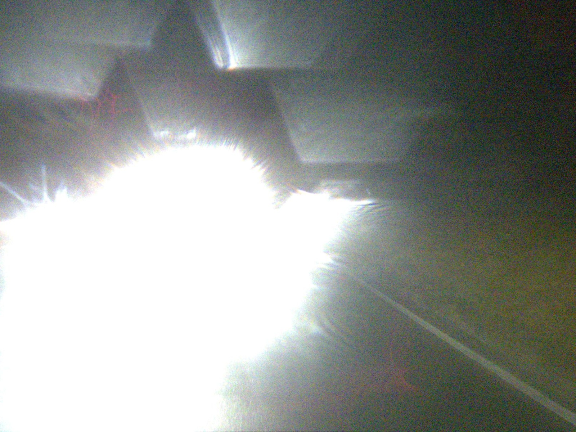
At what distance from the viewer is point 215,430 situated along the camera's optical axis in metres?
8.34

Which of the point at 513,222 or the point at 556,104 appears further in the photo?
the point at 556,104

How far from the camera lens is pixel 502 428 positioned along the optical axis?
860 centimetres

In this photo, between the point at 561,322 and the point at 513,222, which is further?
the point at 513,222

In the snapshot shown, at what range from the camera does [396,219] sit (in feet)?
164

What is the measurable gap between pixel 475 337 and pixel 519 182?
18.2 metres

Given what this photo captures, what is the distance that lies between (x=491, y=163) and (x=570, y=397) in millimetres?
27746

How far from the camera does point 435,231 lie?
36509mm

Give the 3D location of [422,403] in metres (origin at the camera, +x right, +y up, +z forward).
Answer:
(1.04, -1.44, 9.57)

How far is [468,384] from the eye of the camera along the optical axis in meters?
10.7

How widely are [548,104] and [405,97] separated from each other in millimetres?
16733

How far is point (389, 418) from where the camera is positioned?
8.79 m

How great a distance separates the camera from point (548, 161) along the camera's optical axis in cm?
3093

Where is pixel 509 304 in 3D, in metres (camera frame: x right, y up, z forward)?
(3.23, -1.28, 17.95)

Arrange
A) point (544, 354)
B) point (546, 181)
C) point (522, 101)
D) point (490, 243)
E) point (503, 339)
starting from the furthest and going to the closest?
point (522, 101), point (546, 181), point (490, 243), point (503, 339), point (544, 354)

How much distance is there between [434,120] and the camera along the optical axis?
40.7 meters

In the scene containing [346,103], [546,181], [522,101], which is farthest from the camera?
[346,103]

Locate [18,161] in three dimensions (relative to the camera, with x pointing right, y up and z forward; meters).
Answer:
(-13.56, 2.70, 62.10)

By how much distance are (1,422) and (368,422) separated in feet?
8.35

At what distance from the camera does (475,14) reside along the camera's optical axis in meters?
36.8

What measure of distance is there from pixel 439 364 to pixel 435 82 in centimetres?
2507

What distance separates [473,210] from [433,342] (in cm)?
1758

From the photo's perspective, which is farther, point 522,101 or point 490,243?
point 522,101
